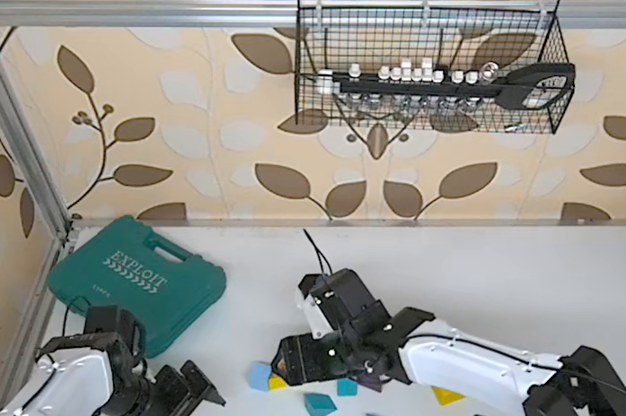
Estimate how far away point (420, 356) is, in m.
0.69
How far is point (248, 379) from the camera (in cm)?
101.9
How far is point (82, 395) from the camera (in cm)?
60.1
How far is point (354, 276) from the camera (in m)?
0.79
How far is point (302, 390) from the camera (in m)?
1.01
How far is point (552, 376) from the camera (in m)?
0.59
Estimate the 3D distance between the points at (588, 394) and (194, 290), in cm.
66.9
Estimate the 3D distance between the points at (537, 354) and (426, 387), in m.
0.14
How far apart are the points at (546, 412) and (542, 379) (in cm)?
4.1
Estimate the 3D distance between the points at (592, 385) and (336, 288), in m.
0.31
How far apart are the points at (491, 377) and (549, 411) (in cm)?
7.5
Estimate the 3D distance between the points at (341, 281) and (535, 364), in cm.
26.3
